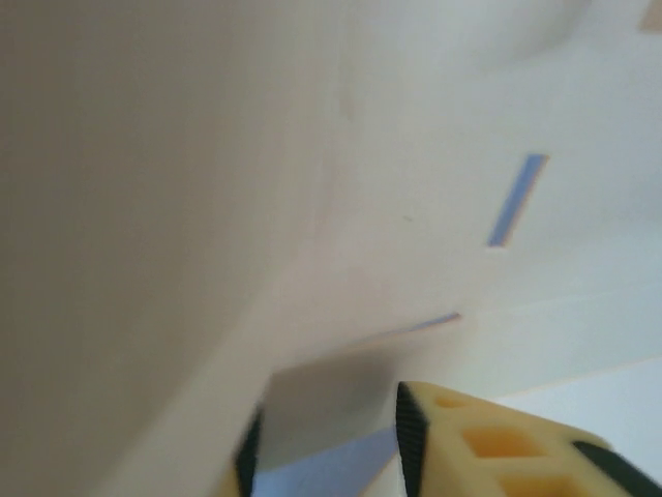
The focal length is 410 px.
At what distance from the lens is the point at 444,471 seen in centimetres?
6.2

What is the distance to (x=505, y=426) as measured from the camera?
0.069 m

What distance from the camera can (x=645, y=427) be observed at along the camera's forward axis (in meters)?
0.173

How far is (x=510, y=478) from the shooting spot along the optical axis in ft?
0.185

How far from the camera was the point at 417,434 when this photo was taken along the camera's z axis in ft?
0.253

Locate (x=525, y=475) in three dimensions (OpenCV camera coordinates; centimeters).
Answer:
(2.8, 3.2, 5.6)

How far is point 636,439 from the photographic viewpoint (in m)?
0.170

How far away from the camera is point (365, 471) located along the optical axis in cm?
14.3

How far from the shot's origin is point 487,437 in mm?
70

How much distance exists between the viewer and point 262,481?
0.131m
